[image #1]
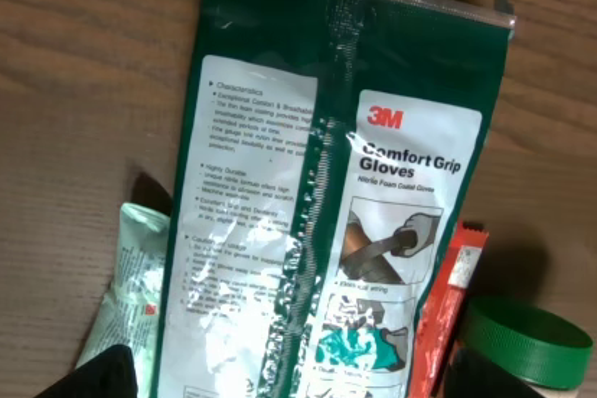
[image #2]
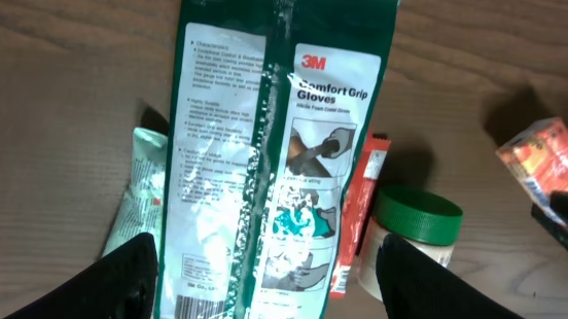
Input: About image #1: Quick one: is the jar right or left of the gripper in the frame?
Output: Right.
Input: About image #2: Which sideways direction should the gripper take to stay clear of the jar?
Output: Left.
